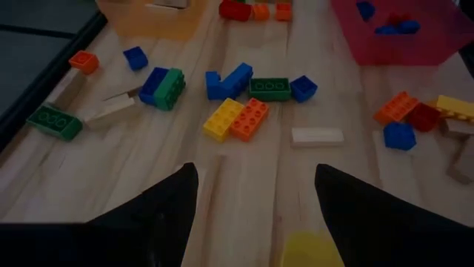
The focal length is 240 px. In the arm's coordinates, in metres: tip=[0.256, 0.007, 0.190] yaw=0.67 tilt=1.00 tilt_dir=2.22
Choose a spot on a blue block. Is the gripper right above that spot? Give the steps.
Blue block: at (304, 86)
Spot straight below the gripper: (245, 260)
Offset right in the image ~ 0.097 m
Offset up in the image ~ 0.243 m
Image right, in the arm's axes = (cos(yaw), sin(yaw)) = (cos(0.67), sin(0.67)) = (0.784, 0.621)
Image up, in the arm's axes = (-sin(yaw), cos(yaw)) = (-0.621, 0.784)
Move = offset right * image right + offset up * image up = 0.097 * (0.784, 0.621) + 0.243 * (-0.621, 0.784) = (-0.075, 0.251) m
Goal = tip + move = (0.256, 0.007) + (-0.075, 0.251) = (0.181, 0.258) m
Distance to move = sqrt((-0.075)**2 + 0.251**2) = 0.262 m
Lined up (within 0.02 m)? 0.262 >= 0.02, so no
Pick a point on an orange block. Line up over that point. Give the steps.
Orange block: at (254, 113)
Spot straight below the gripper: (245, 260)
Offset right in the image ~ 0.016 m
Offset up in the image ~ 0.188 m
Image right, in the arm's axes = (cos(yaw), sin(yaw)) = (cos(0.67), sin(0.67)) = (0.784, 0.621)
Image up, in the arm's axes = (-sin(yaw), cos(yaw)) = (-0.621, 0.784)
Move = offset right * image right + offset up * image up = 0.016 * (0.784, 0.621) + 0.188 * (-0.621, 0.784) = (-0.104, 0.157) m
Goal = tip + move = (0.256, 0.007) + (-0.104, 0.157) = (0.152, 0.164) m
Distance to move = sqrt((-0.104)**2 + 0.157**2) = 0.188 m
Lined up before moving (within 0.02 m)? 0.188 >= 0.02, so no
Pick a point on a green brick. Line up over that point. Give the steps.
Green brick: at (270, 89)
Spot straight below the gripper: (245, 260)
Offset right in the image ~ 0.044 m
Offset up in the image ~ 0.237 m
Image right, in the arm's axes = (cos(yaw), sin(yaw)) = (cos(0.67), sin(0.67)) = (0.784, 0.621)
Image up, in the arm's axes = (-sin(yaw), cos(yaw)) = (-0.621, 0.784)
Move = offset right * image right + offset up * image up = 0.044 * (0.784, 0.621) + 0.237 * (-0.621, 0.784) = (-0.113, 0.213) m
Goal = tip + move = (0.256, 0.007) + (-0.113, 0.213) = (0.143, 0.220) m
Distance to move = sqrt((-0.113)**2 + 0.213**2) = 0.241 m
Lined up before moving (within 0.02 m)? 0.241 >= 0.02, so no
